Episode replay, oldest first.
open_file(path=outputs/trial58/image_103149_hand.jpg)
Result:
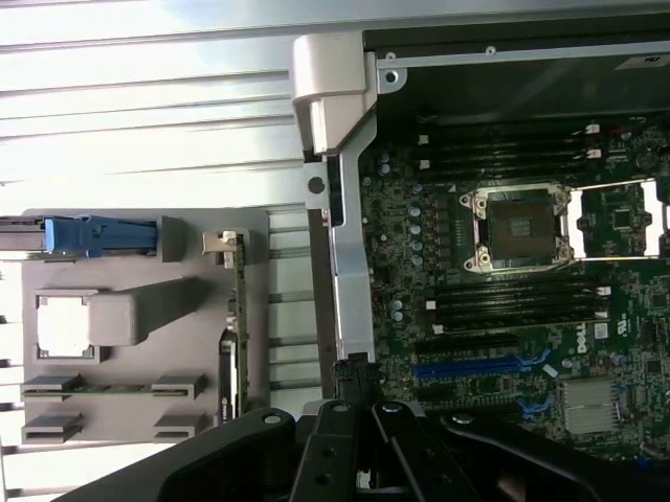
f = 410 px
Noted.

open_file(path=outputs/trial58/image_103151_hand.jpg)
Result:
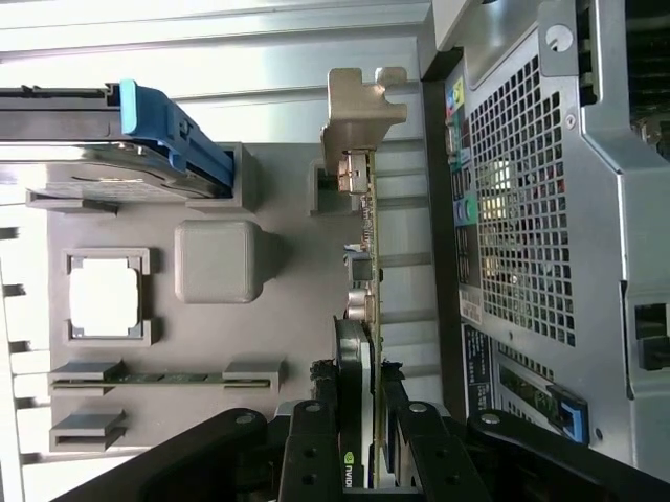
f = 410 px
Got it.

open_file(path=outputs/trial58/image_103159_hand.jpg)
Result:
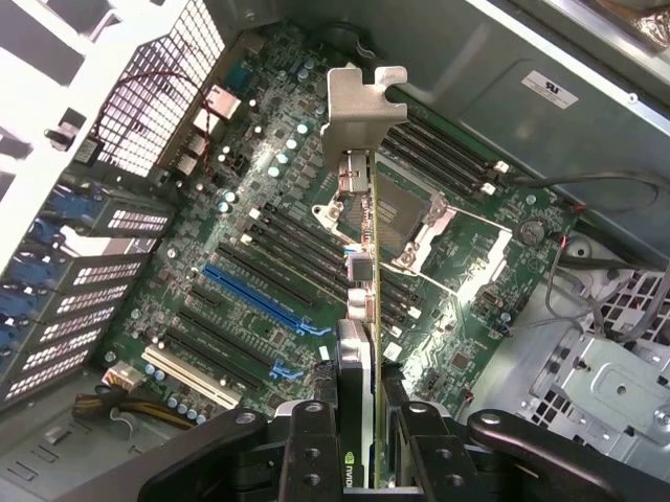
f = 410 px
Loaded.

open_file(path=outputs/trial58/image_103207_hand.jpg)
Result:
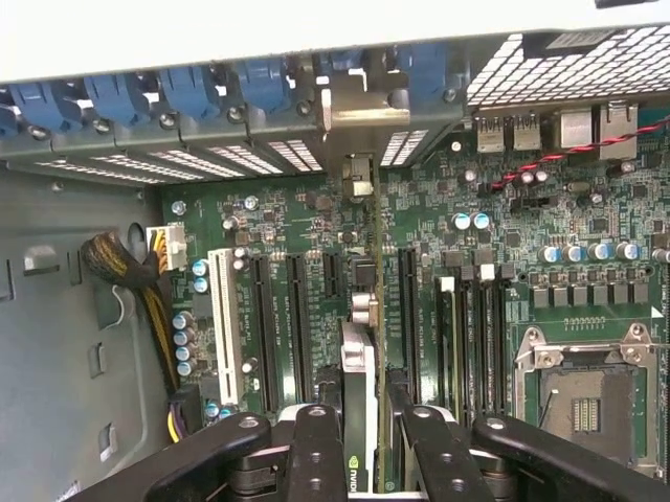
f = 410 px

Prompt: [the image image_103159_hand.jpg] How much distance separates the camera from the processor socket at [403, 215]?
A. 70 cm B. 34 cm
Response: B

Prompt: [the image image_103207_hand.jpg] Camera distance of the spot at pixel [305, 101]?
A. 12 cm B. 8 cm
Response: A

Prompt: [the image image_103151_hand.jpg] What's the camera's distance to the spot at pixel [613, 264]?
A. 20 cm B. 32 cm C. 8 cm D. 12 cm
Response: D

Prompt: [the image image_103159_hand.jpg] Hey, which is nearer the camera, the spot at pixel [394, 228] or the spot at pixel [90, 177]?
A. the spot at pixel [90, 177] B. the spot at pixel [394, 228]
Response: A

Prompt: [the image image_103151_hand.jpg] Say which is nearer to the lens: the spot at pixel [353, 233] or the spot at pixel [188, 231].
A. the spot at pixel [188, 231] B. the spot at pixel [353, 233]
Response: A

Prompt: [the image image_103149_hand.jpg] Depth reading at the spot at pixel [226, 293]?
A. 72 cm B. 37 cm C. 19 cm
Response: B

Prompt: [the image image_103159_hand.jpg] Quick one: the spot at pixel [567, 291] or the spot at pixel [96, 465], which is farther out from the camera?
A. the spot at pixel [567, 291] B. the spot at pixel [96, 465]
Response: A

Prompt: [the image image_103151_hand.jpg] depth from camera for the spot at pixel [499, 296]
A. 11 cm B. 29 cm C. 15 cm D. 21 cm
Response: D

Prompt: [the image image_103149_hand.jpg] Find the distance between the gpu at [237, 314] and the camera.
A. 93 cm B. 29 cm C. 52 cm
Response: B

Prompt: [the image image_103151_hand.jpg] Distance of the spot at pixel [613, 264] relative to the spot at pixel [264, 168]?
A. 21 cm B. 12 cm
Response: A

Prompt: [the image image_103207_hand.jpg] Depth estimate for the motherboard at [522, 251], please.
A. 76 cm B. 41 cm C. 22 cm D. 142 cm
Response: C

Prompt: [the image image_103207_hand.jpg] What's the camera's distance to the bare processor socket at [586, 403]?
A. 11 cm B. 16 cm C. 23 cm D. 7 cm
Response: C

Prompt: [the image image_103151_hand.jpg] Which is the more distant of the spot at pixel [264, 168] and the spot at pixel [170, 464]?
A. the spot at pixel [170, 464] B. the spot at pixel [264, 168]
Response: B

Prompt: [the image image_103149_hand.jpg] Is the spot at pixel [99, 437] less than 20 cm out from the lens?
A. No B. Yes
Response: A

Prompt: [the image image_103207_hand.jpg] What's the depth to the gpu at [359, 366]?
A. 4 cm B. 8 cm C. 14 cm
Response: C

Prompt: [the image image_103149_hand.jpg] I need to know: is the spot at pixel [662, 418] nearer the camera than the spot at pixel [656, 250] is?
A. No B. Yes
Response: A

